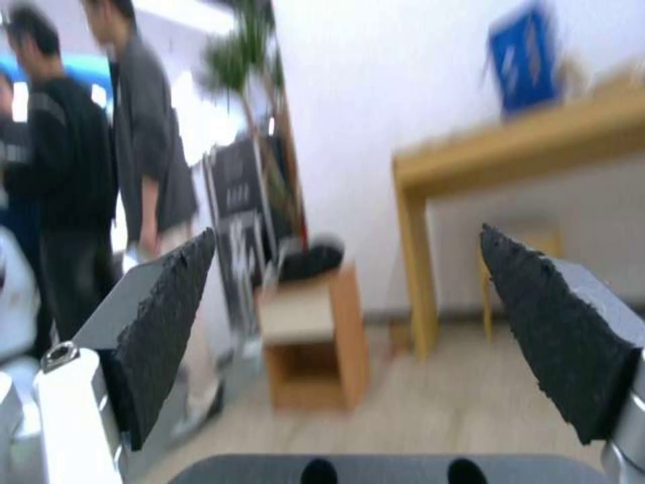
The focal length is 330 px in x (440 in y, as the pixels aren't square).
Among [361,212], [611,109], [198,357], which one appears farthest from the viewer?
[361,212]

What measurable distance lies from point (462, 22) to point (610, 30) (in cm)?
61.9

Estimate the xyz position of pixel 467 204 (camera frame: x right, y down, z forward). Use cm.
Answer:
(82.9, -17.2, 187.9)

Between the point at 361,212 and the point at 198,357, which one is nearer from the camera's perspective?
the point at 198,357

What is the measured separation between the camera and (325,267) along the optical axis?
54.96 inches

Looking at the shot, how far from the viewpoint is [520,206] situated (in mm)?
1752

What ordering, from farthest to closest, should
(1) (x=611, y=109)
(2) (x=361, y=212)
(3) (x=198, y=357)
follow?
1. (2) (x=361, y=212)
2. (3) (x=198, y=357)
3. (1) (x=611, y=109)

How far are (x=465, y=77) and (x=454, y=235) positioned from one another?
25.89 inches

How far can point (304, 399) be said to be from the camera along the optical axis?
4.852 feet

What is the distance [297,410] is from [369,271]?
2.879ft

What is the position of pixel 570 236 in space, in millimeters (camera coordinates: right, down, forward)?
(1251, -33, 1652)

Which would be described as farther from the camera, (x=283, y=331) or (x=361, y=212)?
(x=361, y=212)

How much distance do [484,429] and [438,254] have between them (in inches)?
38.79

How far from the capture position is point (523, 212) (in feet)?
5.738

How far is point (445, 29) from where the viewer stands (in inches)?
69.87

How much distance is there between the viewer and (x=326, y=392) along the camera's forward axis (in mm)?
1423

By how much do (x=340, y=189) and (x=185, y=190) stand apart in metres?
1.016

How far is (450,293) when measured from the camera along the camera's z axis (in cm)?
197.0

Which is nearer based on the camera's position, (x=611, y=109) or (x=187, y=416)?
(x=611, y=109)

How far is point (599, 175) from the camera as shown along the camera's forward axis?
5.152 feet

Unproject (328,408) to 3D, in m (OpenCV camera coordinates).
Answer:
(0.025, 0.540, 1.447)

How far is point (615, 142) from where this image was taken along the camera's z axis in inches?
57.18

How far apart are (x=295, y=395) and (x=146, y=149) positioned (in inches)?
39.85
